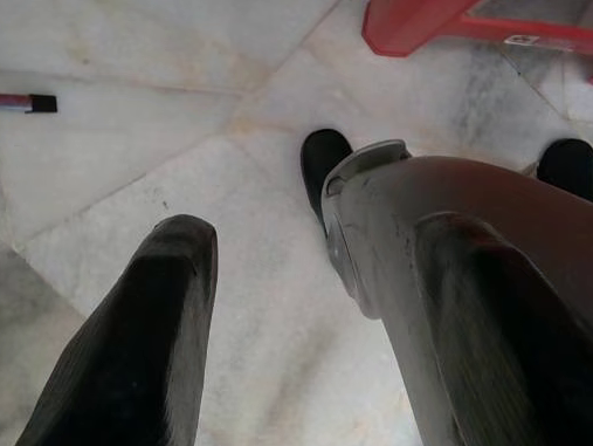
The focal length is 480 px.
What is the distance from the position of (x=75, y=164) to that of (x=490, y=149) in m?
0.547

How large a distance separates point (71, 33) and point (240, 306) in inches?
16.54

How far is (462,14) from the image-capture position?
0.448 m

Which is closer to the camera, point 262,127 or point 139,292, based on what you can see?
point 139,292

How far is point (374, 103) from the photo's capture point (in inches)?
24.08

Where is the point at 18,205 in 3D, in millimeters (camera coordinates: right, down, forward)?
(-376, -24, 627)

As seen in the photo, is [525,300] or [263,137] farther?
[263,137]

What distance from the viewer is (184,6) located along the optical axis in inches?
23.08

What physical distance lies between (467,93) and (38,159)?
56.9cm

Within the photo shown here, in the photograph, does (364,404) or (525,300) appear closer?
(525,300)

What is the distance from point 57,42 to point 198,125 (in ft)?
0.688

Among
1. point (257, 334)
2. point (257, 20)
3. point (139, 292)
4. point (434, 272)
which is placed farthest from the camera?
point (257, 334)

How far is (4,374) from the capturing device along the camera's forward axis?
671 millimetres

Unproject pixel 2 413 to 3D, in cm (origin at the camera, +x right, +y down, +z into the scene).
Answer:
(-42.5, 27.6, 68.2)

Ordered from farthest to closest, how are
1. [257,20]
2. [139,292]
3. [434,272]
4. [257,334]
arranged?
[257,334]
[257,20]
[434,272]
[139,292]

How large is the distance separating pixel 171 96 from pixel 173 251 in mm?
573

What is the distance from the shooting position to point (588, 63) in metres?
0.603

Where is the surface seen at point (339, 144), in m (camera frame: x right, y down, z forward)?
(0.054, -0.099, 0.602)

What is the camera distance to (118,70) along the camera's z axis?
59.9cm

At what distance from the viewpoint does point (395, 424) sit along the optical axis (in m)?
0.684

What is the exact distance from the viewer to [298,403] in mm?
677

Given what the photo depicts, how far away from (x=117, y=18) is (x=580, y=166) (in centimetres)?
61.6

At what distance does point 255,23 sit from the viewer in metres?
0.591
